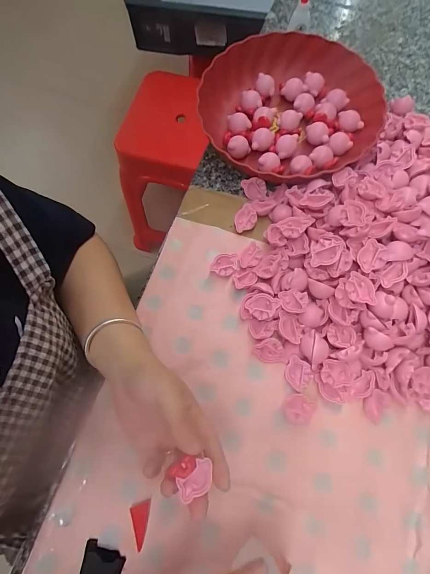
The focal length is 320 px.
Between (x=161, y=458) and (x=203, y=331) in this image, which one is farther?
(x=203, y=331)

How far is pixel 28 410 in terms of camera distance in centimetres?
28.2

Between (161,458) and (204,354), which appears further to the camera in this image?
(204,354)

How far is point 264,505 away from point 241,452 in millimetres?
51

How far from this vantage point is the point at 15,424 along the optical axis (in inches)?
10.67

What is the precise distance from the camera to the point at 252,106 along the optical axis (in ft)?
1.460

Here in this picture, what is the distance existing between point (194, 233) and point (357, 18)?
467mm

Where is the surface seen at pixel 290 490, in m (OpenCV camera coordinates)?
(0.075, 0.203, 0.318)

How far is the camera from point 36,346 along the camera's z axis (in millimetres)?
283

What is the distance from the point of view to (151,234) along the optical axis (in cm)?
105.2

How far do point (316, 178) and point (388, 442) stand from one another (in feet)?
0.989

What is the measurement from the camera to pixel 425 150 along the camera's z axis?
1.306ft

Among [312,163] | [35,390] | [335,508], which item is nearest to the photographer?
[35,390]

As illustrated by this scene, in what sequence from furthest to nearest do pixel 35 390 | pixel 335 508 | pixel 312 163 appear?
pixel 312 163
pixel 335 508
pixel 35 390

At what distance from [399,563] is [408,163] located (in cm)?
42.5

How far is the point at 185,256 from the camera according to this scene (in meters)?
0.393

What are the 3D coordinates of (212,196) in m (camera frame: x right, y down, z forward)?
(-0.003, -0.122, 0.430)

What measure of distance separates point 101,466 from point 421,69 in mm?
688

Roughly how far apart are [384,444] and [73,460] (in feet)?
1.053

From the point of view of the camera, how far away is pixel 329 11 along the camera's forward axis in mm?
524

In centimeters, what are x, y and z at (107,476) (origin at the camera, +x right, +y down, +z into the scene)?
(-10.9, 19.3, 32.5)

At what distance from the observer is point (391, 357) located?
0.325 metres
